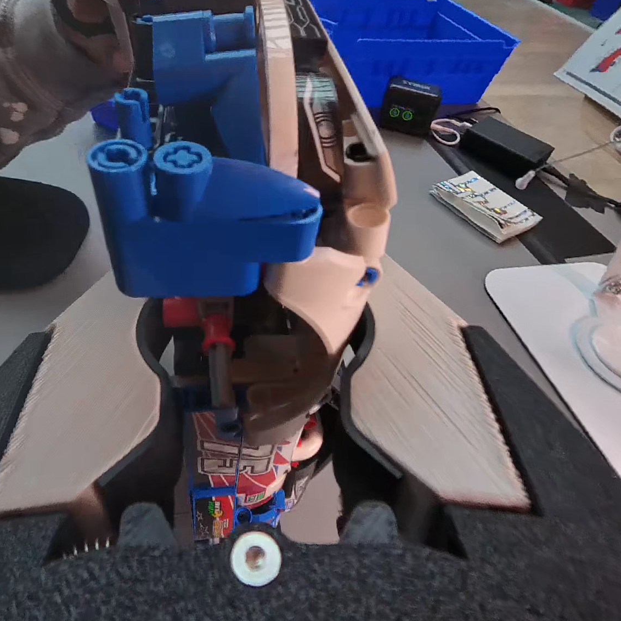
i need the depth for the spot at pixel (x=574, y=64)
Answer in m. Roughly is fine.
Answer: That's 0.40 metres.
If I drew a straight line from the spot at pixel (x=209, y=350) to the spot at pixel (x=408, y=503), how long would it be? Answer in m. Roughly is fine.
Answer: It's about 0.05 metres.
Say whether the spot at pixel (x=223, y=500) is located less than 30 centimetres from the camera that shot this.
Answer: yes
